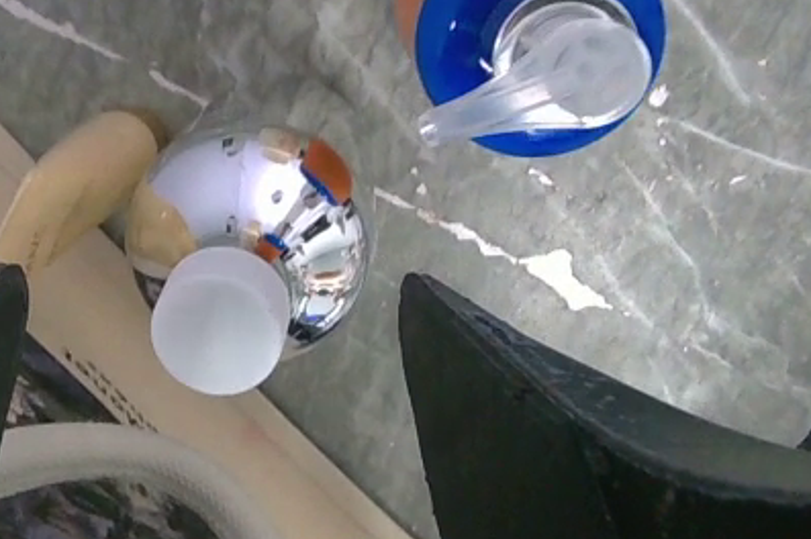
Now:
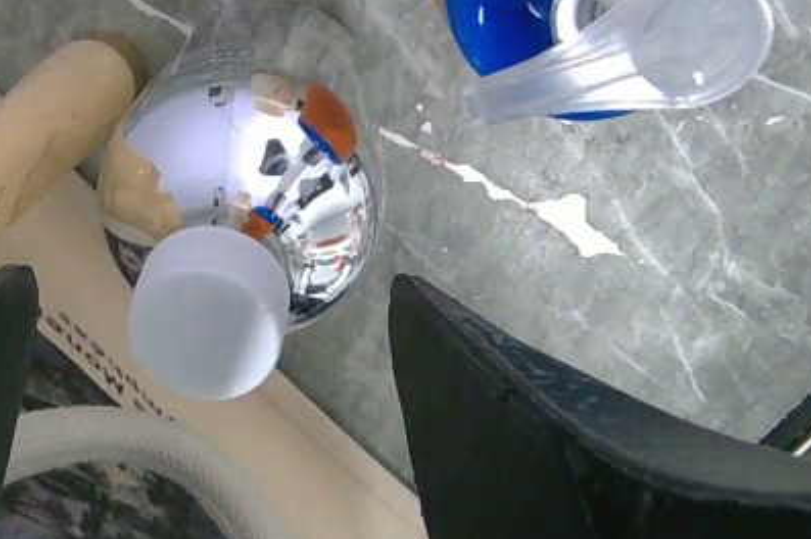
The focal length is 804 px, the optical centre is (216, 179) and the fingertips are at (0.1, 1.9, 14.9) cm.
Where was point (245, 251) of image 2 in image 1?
[254, 265]
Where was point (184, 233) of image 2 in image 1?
[200, 253]
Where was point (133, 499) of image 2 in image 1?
[153, 522]
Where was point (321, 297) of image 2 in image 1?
[320, 325]
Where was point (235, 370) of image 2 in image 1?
[242, 364]
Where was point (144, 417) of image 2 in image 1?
[161, 440]
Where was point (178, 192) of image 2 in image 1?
[195, 226]
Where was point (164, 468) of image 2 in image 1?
[180, 491]
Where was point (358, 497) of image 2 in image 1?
out of view
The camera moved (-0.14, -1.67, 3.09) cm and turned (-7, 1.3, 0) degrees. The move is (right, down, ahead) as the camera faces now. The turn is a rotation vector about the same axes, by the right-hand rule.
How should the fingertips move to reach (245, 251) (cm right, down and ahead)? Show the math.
Match in image 1: (254, 265)
Lens distortion: small
With the camera's turn undone = (254, 265) rotated by (7, -1.3, 0) degrees = (236, 166)
Parallax in y = 166 − 251 = -85 px
Pixels from centre = 166 − 179 = -13 px
Depth = (focal length × move down − pixels from centre × move ahead) / parallax = (804 × (-1.67) − (-13) × 3.09) / (-85) = (-1342.68 − (-40.17)) / (-85) = -1302.51 / (-85) = 15.3 cm
Right of the camera = (x − centre x) × depth / focal length = (245 − 216) × 15.3 / 804 = 0.6 cm
Down from the camera = (y − centre y) × depth / focal length = (251 − 179) × 15.3 / 804 = 1.4 cm
Offset = (right, down, depth) − fingertips = (0.6, 1.4, 15.3) − (0.1, 1.9, 14.9) = (0.5, -0.5, 0.4) cm
If I closed now, would that point be between the fingertips? maybe
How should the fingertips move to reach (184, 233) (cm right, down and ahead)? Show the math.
Match in image 1: (200, 253)
Lens distortion: small
With the camera's turn undone = (200, 253) rotated by (7, -1.3, 0) degrees = (182, 155)
Parallax in y = 155 − 233 = -78 px
Pixels from centre = 155 − 179 = -24 px
Depth = (focal length × move down − pixels from centre × move ahead) / parallax = (804 × (-1.67) − (-24) × 3.09) / (-78) = (-1342.68 − (-74.16)) / (-78) = -1268.52 / (-78) = 16.3 cm
Right of the camera = (x − centre x) × depth / focal length = (184 − 216) × 16.3 / 804 = -0.6 cm
Down from the camera = (y − centre y) × depth / focal length = (233 − 179) × 16.3 / 804 = 1.1 cm
Offset = (right, down, depth) − fingertips = (-0.6, 1.1, 16.3) − (0.1, 1.9, 14.9) = (-0.7, -0.8, 1.4) cm
If I closed now, would that point be between the fingertips? maybe
